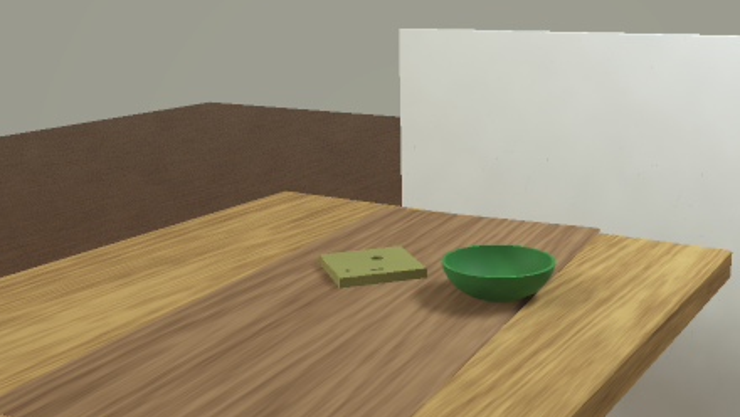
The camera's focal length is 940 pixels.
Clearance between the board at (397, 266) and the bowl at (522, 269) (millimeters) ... 32 mm
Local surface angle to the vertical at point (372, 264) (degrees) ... 88 deg
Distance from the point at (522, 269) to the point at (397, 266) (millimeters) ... 110 mm
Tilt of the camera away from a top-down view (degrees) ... 76 deg
